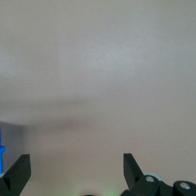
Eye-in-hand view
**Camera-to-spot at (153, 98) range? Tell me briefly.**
The spot at (153, 98) sits about 67.1 cm away.

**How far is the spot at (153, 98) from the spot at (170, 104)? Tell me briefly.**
About 7.7 cm.

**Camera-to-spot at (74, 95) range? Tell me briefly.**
That's 65.5 cm.

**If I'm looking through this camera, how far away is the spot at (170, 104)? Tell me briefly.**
The depth is 67.7 cm.

